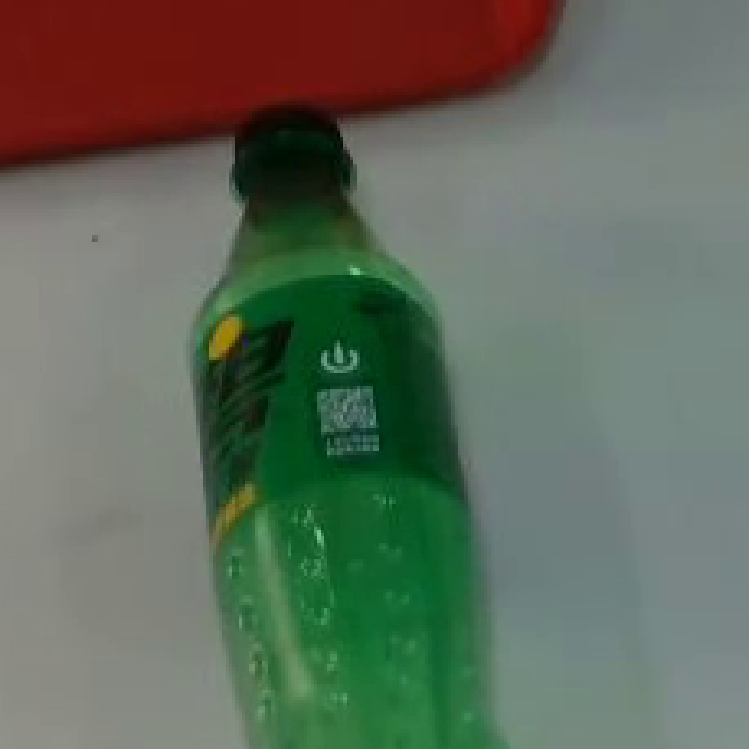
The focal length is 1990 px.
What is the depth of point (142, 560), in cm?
48.5
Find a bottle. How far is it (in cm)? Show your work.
Pixel: (322, 394)
Edges: (217, 572), (471, 553)
Size in pixels = sqrt((471 - 217)^2 + (572 - 553)^2) = 255 px
Physical size ≈ 5.4 cm
Depth = focal length * physical size / size in pixels = 1990 * 5.4 / 255 = 42.1 cm
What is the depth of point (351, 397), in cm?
43.4
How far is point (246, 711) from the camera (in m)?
0.41
